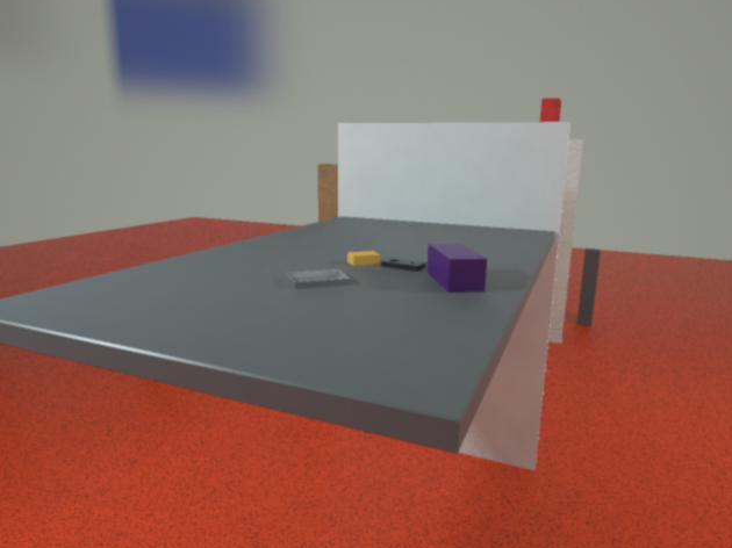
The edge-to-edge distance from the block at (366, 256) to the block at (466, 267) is 9.7 cm.
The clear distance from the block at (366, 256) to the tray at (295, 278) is 7.4 cm.
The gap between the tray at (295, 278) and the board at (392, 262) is 9.7 cm.
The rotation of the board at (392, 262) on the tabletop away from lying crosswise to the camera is 30°.
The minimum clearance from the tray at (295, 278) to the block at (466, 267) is 13.3 cm.
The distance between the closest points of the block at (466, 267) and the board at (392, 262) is 1.6 cm.
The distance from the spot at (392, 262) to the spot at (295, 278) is 17.3 cm.
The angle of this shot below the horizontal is 14°.
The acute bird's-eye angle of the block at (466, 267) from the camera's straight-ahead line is 8°.
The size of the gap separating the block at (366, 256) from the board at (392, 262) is 1.1 cm.
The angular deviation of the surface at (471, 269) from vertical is 0°.
